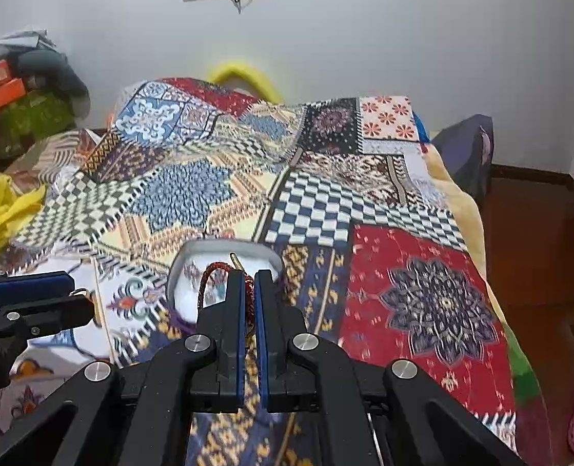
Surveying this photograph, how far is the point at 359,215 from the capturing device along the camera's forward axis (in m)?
0.361

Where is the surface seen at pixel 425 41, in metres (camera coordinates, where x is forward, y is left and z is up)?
(1.118, -0.646, 0.810)

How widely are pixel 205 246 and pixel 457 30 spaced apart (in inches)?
57.25

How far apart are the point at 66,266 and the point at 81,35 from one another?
5.426 feet

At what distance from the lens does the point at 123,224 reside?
1.097 feet

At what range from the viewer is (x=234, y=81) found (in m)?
1.322

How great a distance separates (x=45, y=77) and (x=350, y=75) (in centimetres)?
155.3

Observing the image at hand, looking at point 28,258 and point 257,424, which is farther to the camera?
point 28,258

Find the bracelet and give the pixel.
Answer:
(224, 279)

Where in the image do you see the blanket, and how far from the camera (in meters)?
(406,299), 0.257 meters

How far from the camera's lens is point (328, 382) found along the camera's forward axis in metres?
0.070

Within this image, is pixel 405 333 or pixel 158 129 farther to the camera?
pixel 158 129

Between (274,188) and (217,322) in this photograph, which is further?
(274,188)

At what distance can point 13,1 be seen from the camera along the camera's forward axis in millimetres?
958

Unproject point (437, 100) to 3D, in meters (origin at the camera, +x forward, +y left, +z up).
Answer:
(1.292, -0.738, 0.598)

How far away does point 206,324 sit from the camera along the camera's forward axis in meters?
0.090

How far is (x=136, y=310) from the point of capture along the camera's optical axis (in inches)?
10.07

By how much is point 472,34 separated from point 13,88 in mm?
2190

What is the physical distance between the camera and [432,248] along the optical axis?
0.314 m
